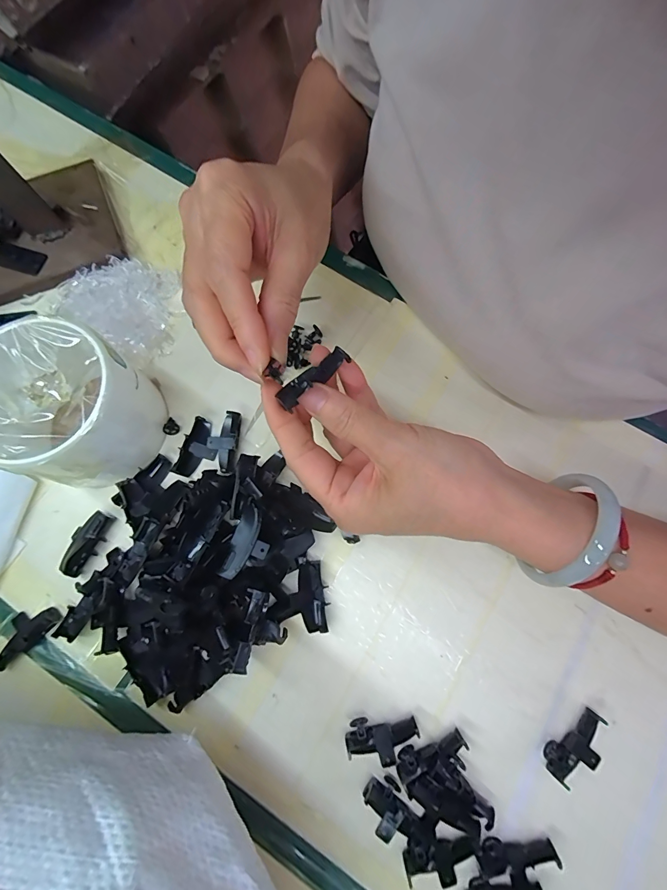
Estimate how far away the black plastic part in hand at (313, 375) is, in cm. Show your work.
Edge pixels: (279, 404), (345, 352)
Real span ≈ 4.2 cm
Span in the image = sqrt((345 - 279)^2 + (404 - 352)^2) = 84 px
Focal length ≈ 380 px
Depth = focal length * real span / span in the image = 380 * 4.2 / 84 = 19.0 cm
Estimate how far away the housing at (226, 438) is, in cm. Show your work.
Edge pixels: (231, 411), (222, 472)
Real span ≈ 4.3 cm
Span in the image = sqrt((231 - 222)^2 + (472 - 411)^2) = 62 px
Depth = focal length * real span / span in the image = 380 * 4.3 / 62 = 26.4 cm
